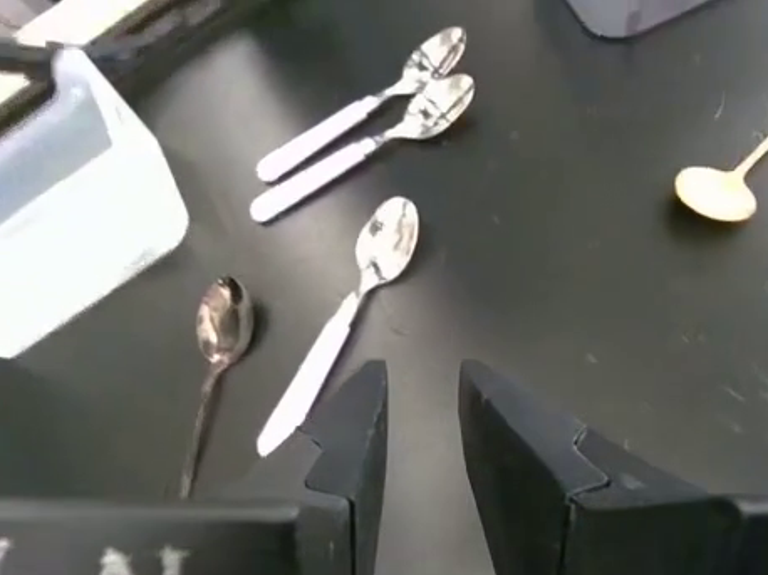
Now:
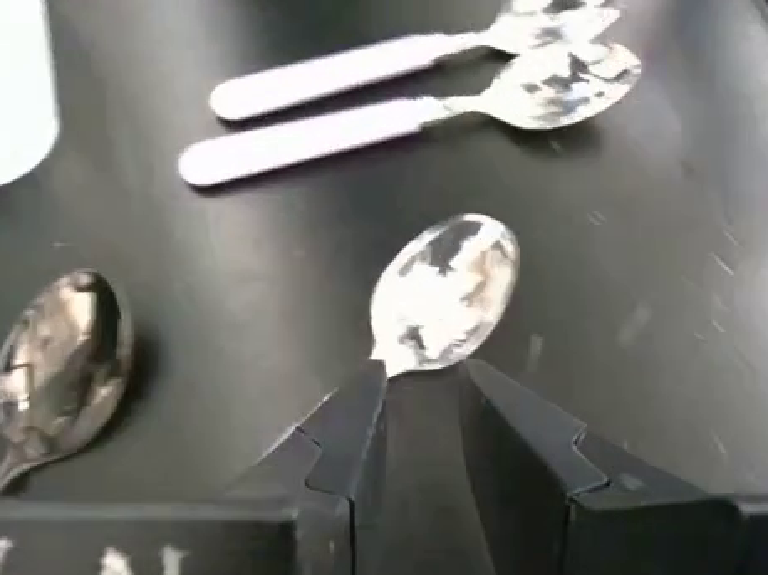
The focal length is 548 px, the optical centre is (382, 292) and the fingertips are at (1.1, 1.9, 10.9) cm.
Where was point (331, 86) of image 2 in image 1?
[316, 146]
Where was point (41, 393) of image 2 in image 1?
[218, 329]
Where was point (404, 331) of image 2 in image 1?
[368, 262]
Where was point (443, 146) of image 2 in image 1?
[384, 162]
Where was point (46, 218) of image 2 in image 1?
[195, 261]
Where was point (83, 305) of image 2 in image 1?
[225, 291]
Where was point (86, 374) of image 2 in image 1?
[235, 316]
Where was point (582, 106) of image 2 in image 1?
[449, 115]
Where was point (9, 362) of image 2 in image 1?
[201, 319]
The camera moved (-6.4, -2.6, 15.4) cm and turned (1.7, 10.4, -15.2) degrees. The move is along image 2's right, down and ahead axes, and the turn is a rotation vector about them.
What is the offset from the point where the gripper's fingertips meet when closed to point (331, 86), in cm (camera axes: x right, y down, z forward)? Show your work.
In image 1: (316, 146)
Lens distortion: small
With the camera's turn undone = (316, 146) rotated by (-1.7, -10.4, 15.2) degrees = (254, 133)
Parallax in x = 254 − 331 = -77 px
Pixels from centre = 254 − 382 = -128 px
Depth = (focal length × move right − pixels from centre × move ahead) / parallax = (548 × (-6.4) − (-128) × 15.4) / (-77) = (-3507.2 − (-1971.2)) / (-77) = -1536 / (-77) = 19.9 cm
Right of the camera = (x − centre x) × depth / focal length = (331 − 382) × 19.9 / 548 = -1.9 cm
Down from the camera = (y − centre y) × depth / focal length = (86 − 292) × 19.9 / 548 = -7.5 cm
From the fingertips = (right, down, depth) − fingertips = (-1.9, -7.5, 19.9) − (1.1, 1.9, 10.9) = (-3.0, -9.4, 9.0) cm
Between the fingers? no
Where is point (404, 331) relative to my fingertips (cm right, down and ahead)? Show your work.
In image 1: (368, 262)
Lens distortion: small
With the camera's turn undone = (368, 262) rotated by (-1.7, -10.4, 15.2) degrees = (275, 262)
Parallax in x = 275 − 404 = -129 px
Pixels from centre = 275 − 382 = -107 px
Depth = (focal length × move right − pixels from centre × move ahead) / parallax = (548 × (-6.4) − (-107) × 15.4) / (-129) = (-3507.2 − (-1647.8)) / (-129) = -1859.4 / (-129) = 14.4 cm
Right of the camera = (x − centre x) × depth / focal length = (404 − 382) × 14.4 / 548 = 0.6 cm
Down from the camera = (y − centre y) × depth / focal length = (331 − 292) × 14.4 / 548 = 1.0 cm
From the fingertips = (right, down, depth) − fingertips = (0.6, 1.0, 14.4) − (1.1, 1.9, 10.9) = (-0.5, -0.9, 3.5) cm
Between the fingers? no
